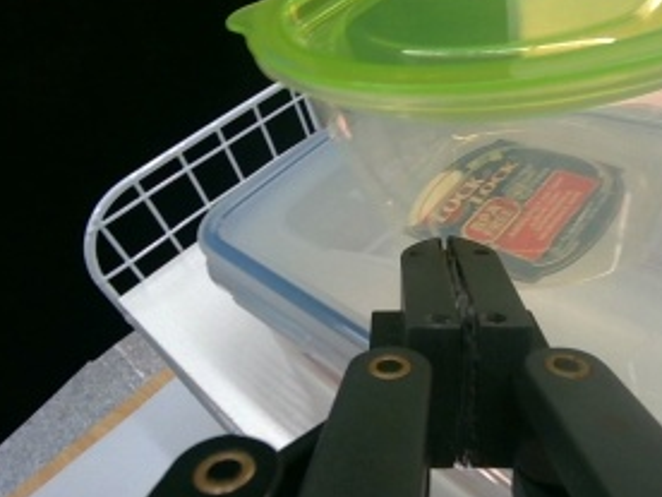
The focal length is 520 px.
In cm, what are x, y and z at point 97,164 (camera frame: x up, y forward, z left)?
(17.2, 113.5, 47.0)

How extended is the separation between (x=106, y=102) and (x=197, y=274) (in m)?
0.951

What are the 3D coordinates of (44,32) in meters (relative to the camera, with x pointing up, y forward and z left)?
(0.385, 1.002, 0.504)

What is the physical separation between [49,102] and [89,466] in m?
0.806

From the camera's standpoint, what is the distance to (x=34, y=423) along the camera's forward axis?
49.25 inches

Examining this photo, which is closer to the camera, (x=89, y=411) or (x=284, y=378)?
(x=284, y=378)

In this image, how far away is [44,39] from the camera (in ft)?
3.302

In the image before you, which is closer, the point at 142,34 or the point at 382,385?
the point at 382,385

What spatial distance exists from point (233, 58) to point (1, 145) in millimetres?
478

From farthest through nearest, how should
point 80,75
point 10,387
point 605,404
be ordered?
point 10,387 > point 80,75 > point 605,404

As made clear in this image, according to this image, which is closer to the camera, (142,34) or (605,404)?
(605,404)

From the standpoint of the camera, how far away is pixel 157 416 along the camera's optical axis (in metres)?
0.487

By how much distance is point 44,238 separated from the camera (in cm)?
113.8

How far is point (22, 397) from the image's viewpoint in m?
1.237

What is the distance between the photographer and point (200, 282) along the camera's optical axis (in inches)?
10.72

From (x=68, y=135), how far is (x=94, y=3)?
0.253 meters

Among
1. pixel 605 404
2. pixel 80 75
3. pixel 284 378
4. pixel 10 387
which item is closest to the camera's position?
pixel 605 404

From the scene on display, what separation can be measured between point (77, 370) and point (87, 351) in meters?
0.056

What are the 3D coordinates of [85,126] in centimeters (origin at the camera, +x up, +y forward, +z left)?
(24.1, 109.6, 47.7)

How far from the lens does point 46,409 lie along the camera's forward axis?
1272 millimetres

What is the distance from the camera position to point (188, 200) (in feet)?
3.955

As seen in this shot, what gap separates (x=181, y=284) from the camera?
274 millimetres

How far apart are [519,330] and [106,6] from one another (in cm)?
115.5
